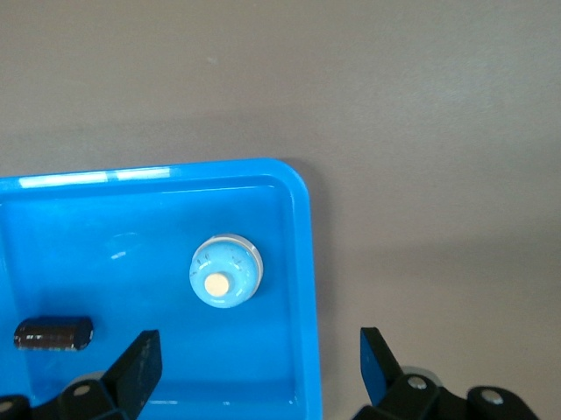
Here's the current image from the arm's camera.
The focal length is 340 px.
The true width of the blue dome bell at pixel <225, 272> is 6.2 centimeters.
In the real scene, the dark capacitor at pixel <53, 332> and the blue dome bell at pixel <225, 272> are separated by 18.7 centimeters, point to point.
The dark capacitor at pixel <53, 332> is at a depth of 31.7 centimeters.
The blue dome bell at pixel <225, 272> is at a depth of 27.6 centimeters.
